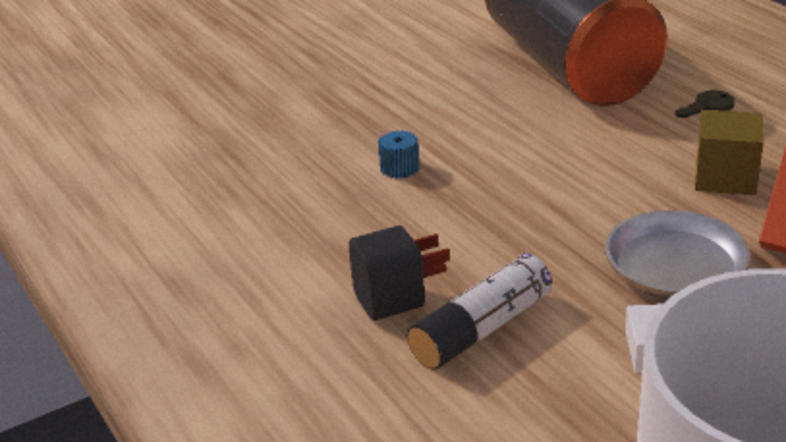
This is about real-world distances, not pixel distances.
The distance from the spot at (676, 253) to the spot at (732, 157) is 6.9 centimetres.
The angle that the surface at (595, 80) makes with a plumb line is 0 degrees.
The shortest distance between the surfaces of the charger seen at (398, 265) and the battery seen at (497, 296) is 1.6 centimetres.
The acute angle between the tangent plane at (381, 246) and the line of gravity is 88 degrees.
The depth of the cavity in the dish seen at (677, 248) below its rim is 0.8 centimetres.
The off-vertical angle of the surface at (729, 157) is 0 degrees.
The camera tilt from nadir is 57 degrees.
